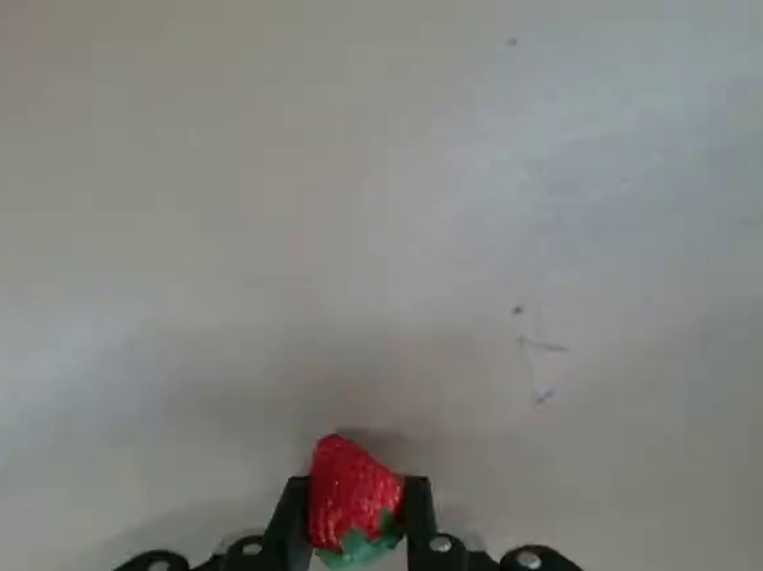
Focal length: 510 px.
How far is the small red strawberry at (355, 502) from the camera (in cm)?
14.0
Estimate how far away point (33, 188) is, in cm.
15.6
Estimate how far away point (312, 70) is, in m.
0.154
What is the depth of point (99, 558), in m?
0.163
